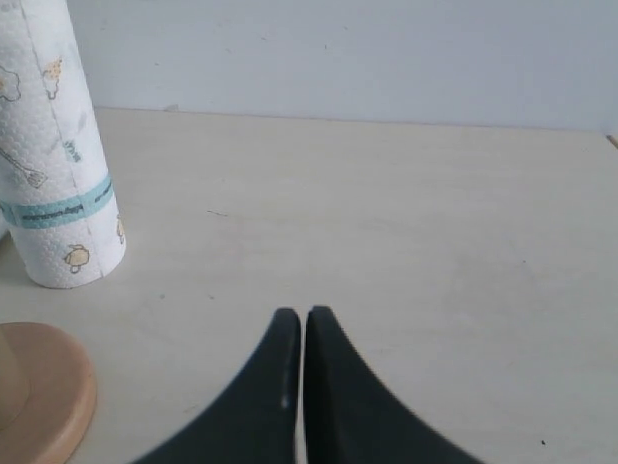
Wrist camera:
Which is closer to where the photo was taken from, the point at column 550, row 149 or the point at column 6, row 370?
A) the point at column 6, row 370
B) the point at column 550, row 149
A

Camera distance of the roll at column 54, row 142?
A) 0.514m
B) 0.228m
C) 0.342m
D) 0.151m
C

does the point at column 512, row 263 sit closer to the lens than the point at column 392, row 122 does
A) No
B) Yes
B

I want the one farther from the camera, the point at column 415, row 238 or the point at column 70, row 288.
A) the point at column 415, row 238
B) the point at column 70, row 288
A

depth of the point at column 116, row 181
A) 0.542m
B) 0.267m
A

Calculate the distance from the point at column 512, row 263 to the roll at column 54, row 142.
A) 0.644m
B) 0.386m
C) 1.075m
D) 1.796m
B

